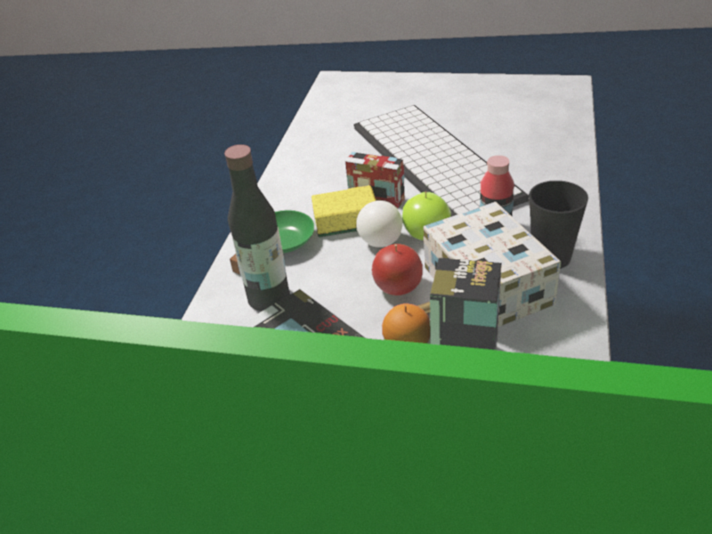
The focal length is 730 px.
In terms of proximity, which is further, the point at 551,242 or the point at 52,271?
the point at 52,271

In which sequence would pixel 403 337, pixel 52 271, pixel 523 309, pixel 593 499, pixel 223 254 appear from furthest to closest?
pixel 52 271 > pixel 223 254 > pixel 523 309 > pixel 403 337 > pixel 593 499

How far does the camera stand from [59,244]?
2.664 metres

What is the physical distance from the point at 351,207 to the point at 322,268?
0.350ft

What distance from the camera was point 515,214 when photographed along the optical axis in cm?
110.1

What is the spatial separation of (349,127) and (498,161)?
422 mm

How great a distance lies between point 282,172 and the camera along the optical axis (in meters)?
1.247

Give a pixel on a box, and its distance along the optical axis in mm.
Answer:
[497,244], 931 mm

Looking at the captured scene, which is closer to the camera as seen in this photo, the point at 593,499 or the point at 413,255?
the point at 593,499

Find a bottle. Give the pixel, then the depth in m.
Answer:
[254, 234], 0.896 m

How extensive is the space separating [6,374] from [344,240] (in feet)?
2.270

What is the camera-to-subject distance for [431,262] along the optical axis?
3.247 ft

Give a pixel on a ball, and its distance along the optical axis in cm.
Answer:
(379, 223), 102.0 cm

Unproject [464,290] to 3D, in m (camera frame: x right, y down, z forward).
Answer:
(0.116, 0.025, 0.778)

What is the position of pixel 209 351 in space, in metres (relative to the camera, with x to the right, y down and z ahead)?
(-0.075, 0.044, 0.373)

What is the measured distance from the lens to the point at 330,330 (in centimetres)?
91.2

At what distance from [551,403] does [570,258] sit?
683mm

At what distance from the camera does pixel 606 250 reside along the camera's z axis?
238.2 centimetres

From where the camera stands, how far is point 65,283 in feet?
8.149

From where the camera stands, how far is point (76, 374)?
412mm
